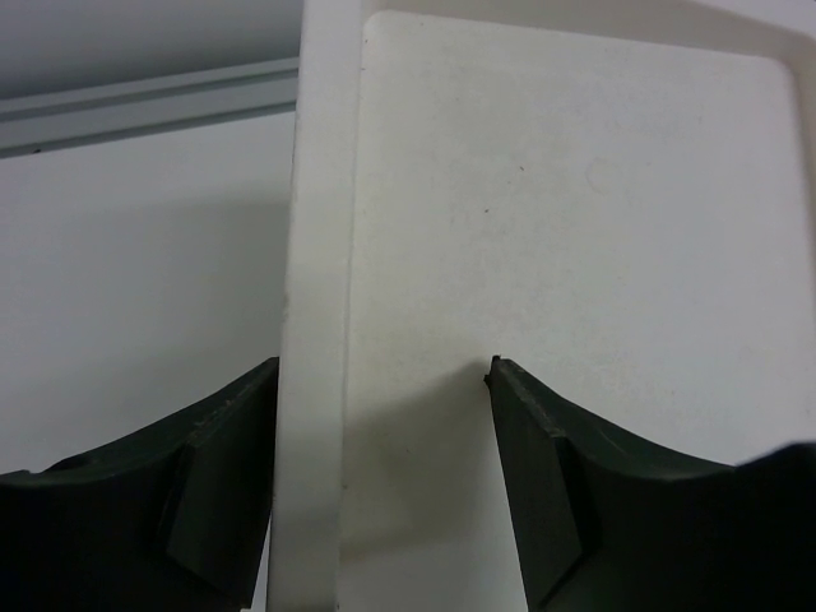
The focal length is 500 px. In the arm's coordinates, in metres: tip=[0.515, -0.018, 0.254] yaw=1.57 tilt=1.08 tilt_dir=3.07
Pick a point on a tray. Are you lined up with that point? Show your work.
Tray: at (319, 255)
Going straight down, the gripper lands at: (390, 368)
Error right in the image ≈ -0.019 m
Error up in the image ≈ 0.024 m
Image right, in the arm's axes = (cos(yaw), sin(yaw)) = (cos(1.57), sin(1.57)) = (0.001, 1.000)
Image up, in the arm's axes = (-sin(yaw), cos(yaw)) = (-1.000, 0.001)
Move = error right × image right + error up × image up = -0.019 × (0.001, 1.000) + 0.024 × (-1.000, 0.001) = (-0.024, -0.019) m
Goal = tip + move = (0.515, -0.018) + (-0.024, -0.019) = (0.491, -0.037) m
Distance to move = √((-0.024)² + (-0.019)²) = 0.031 m
Lined up (within 0.02 m)? 0.031 ≥ 0.02, so no
